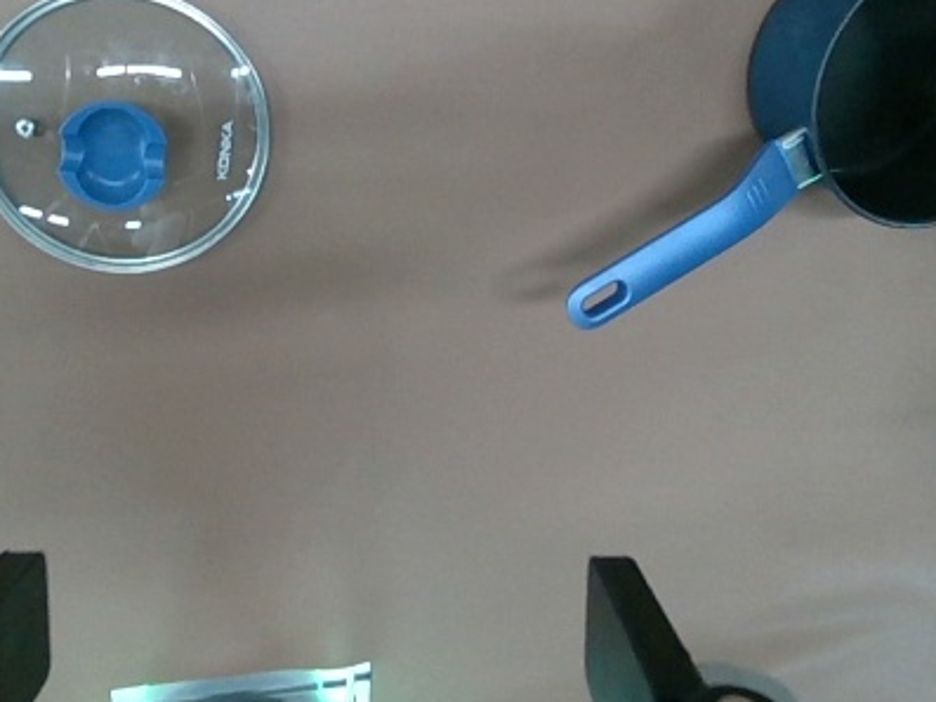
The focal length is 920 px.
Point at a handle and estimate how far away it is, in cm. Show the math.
Location: (783, 170)
Edge pixels: (578, 324), (807, 153)
Size in pixels = sqrt((807 - 578)**2 + (324 - 153)**2) = 286 px
Real size ~ 16.8 cm
Distance = focal length * real size / size in pixels = 920 * 16.8 / 286 = 54.0 cm
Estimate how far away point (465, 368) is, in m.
0.636
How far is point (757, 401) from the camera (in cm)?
68.1
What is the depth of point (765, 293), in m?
0.650
